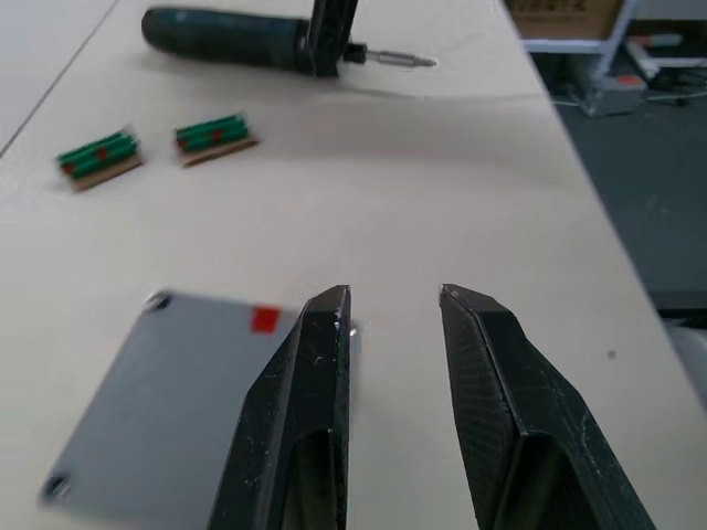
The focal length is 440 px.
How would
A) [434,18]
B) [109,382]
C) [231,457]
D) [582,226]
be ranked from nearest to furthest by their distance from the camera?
1. [231,457]
2. [109,382]
3. [582,226]
4. [434,18]

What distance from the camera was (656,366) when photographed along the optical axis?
0.195 m

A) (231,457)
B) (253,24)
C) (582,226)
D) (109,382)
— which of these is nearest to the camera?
(231,457)

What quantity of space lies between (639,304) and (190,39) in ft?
1.172

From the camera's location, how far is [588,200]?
0.264 metres

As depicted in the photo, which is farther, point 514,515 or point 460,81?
point 460,81

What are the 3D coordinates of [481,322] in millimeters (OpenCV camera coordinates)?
(21, 10, 74)

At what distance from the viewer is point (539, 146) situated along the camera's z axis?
29.9 centimetres

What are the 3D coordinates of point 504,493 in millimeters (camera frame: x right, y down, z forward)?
(22, 33, 62)

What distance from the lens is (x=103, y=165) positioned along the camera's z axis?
275 mm

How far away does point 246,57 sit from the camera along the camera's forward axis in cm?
33.8

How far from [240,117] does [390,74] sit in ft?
0.445

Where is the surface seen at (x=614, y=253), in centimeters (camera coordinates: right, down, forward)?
(14.3, -0.6, 23.8)

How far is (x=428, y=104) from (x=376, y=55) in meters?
0.064

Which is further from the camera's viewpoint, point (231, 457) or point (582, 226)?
point (582, 226)

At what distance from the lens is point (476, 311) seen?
3.03 inches

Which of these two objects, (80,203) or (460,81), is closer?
(80,203)

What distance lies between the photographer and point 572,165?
11.27 inches

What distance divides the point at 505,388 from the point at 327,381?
0.085ft

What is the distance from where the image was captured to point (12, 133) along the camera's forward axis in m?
0.322

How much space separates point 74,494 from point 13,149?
0.277 metres

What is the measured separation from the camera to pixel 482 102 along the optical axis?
33.1 centimetres

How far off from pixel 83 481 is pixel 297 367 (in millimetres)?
127
